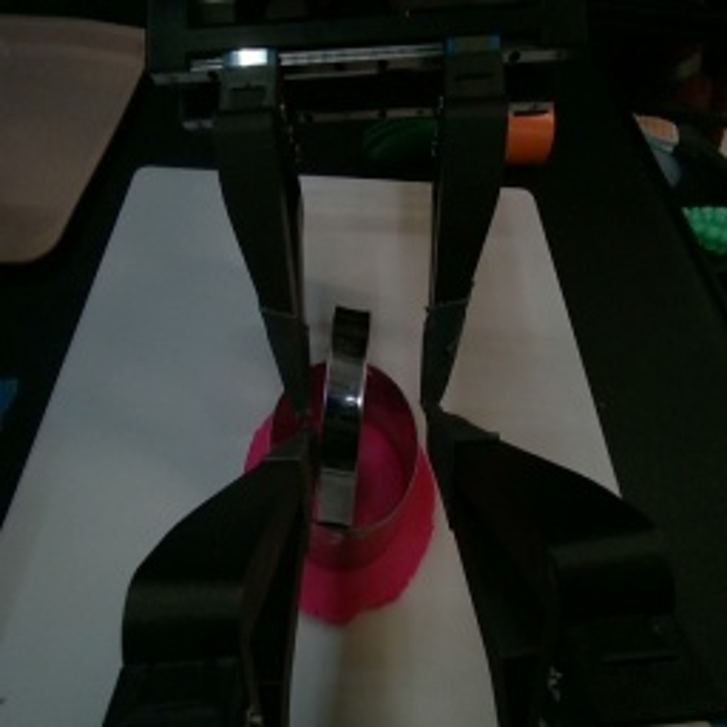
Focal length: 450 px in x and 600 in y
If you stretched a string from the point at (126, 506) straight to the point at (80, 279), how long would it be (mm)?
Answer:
113 mm
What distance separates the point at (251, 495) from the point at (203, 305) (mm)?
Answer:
163 mm
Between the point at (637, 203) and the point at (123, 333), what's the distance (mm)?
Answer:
332 mm
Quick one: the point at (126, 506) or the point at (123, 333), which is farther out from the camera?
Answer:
the point at (123, 333)
